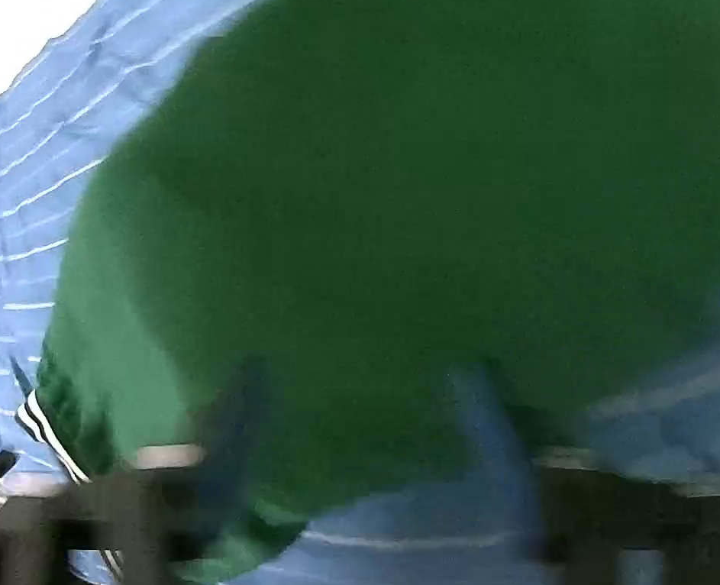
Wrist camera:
closer one? point (668, 329) / point (356, 504) -> Point (668, 329).
how far away is the garment seen at (445, 154) from the camera in this shot
[cm] Round it. -> 18 centimetres.
What's the range from the camera to point (482, 43) (cm)? Round it. -> 17 centimetres.
I'd like the distance from the camera to point (696, 305). [cm] Round it. -> 17 centimetres.
Give the depth of point (674, 426) relative to the camera. [cm] Round it. -> 18 centimetres.
